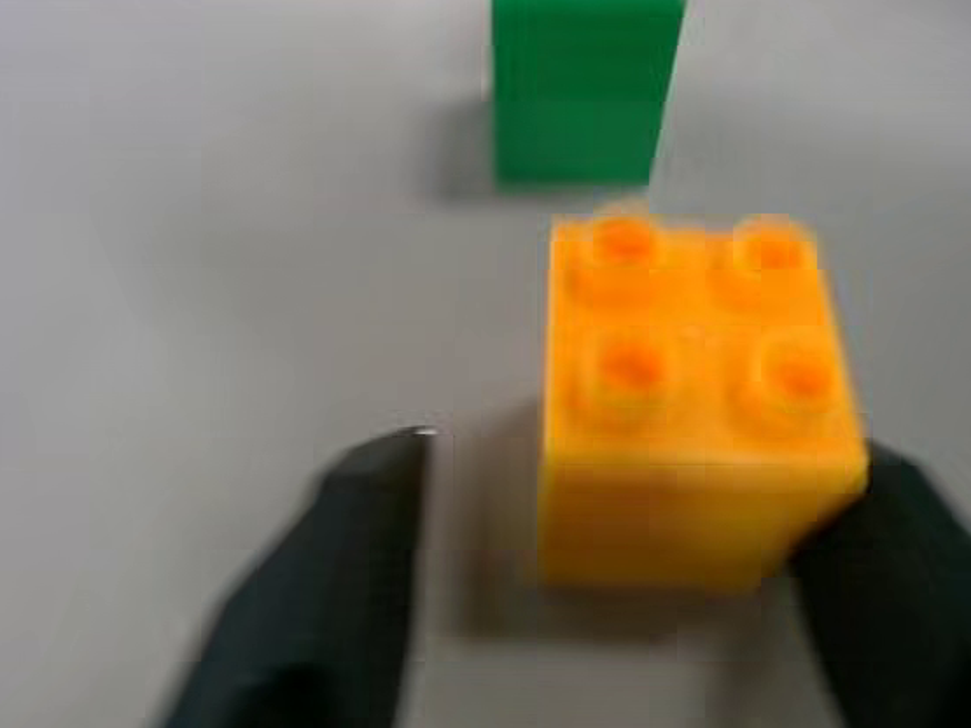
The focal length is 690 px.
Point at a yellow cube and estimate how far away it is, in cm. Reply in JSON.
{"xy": [695, 412], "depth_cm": 7.5}
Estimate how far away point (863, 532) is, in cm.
7.6
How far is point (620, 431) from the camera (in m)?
0.07
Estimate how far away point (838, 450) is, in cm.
7.2
